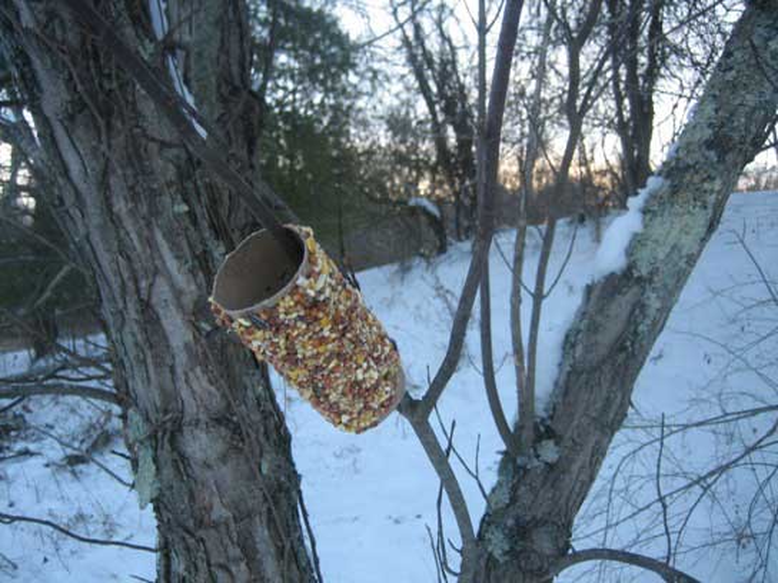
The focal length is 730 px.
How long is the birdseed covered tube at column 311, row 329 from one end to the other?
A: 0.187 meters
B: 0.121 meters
B: 0.121 meters
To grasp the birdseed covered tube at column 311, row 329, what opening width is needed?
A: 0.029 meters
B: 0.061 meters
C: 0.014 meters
B: 0.061 meters
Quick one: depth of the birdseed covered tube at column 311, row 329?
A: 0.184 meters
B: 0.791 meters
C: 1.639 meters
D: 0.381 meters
D: 0.381 meters
